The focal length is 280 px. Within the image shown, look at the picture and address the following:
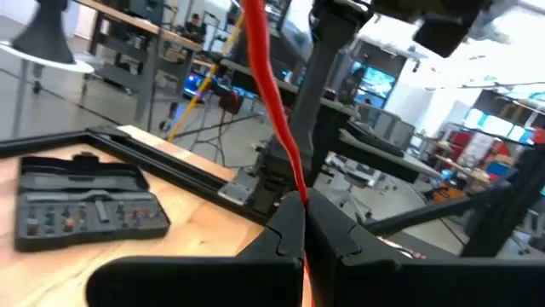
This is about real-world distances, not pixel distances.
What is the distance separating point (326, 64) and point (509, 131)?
532.1cm

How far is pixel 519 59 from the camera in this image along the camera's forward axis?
161.22 inches

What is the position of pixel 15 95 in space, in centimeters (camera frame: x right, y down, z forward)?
(-236.5, -55.7, 249.5)

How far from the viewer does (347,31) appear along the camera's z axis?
0.449 metres

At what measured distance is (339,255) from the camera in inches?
2.40

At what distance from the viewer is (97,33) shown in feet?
10.399

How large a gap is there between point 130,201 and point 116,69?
327.3 cm

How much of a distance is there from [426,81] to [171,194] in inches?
195.14

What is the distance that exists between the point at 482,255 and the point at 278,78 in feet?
2.228

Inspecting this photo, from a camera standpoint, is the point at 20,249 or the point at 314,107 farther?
the point at 314,107

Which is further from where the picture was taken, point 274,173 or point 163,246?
point 274,173

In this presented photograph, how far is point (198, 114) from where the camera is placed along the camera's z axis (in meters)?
3.946

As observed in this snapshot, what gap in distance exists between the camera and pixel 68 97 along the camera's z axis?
2.873 metres

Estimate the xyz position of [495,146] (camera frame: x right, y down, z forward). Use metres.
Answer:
(3.427, -0.154, 4.248)

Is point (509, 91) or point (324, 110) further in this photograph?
point (509, 91)

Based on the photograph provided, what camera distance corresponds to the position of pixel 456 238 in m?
3.581

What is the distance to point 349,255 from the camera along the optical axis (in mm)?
59

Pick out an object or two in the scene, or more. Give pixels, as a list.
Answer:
- single free strand (298,176)
